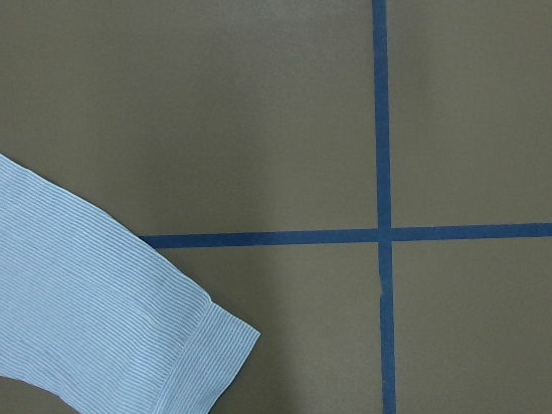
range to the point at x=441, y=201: 0.333 m.
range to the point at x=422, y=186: 0.334 m.
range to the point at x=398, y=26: 0.329 m.
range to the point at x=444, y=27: 0.326 m.
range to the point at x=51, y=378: 0.362 m.
